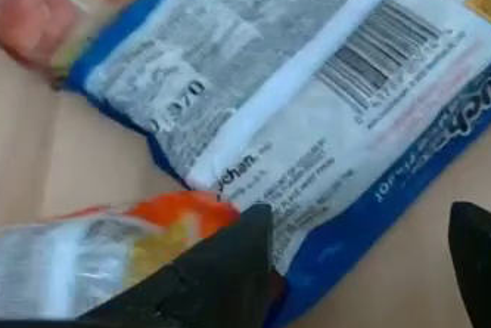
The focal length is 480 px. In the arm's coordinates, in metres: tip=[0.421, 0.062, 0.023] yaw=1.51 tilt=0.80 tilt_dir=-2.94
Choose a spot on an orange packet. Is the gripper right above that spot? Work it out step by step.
Orange packet: pixel (46, 265)
Going straight down, the gripper lands at: (365, 229)
Error right in the picture ≈ -0.080 m
Error up in the picture ≈ -0.008 m
Picture right, in the arm's axes = (cos(yaw), sin(yaw)) = (cos(1.51), sin(1.51)) = (0.061, 0.998)
Picture up, in the arm's axes = (-sin(yaw), cos(yaw)) = (-0.998, 0.061)
Move = error right · picture right + error up · picture up = -0.080 · (0.061, 0.998) + (-0.008) · (-0.998, 0.061) = (0.003, -0.080) m
Target = tip + move = (0.421, 0.062) + (0.003, -0.080) = (0.424, -0.018) m
Distance to move = √(0.003² + (-0.080)²) = 0.080 m
Lined up (within 0.02 m)? 0.080 ≥ 0.02, so no
